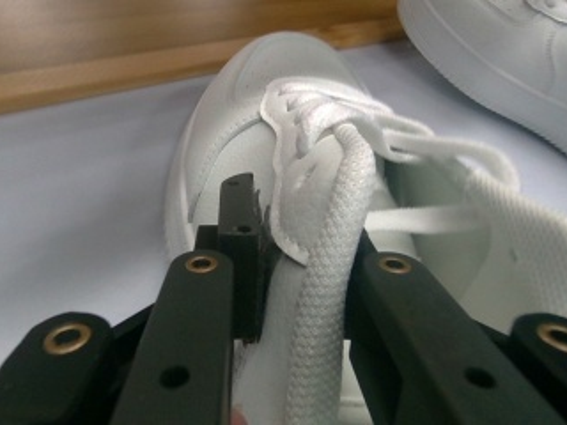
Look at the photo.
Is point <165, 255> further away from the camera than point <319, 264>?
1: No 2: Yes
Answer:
2
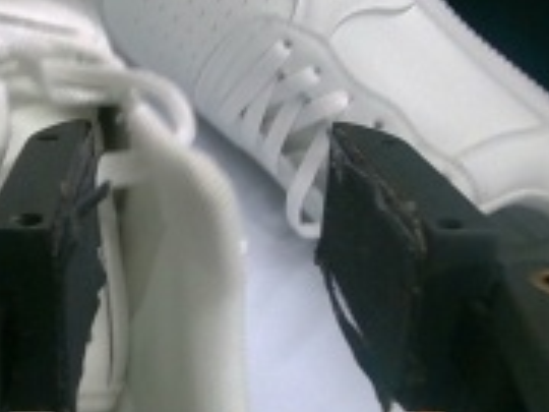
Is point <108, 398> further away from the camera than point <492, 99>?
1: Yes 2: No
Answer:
2
